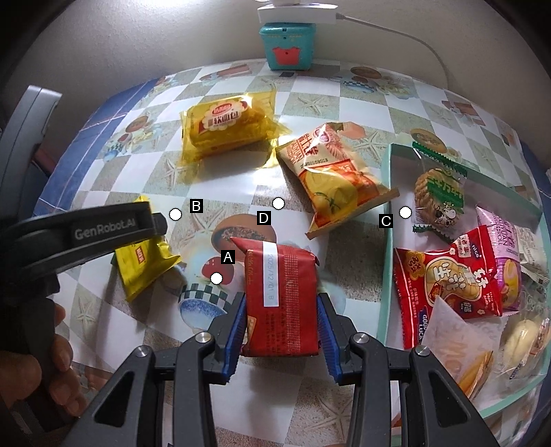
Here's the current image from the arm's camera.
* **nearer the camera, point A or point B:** Point A.
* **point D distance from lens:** 7 inches.
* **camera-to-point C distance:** 6 inches.
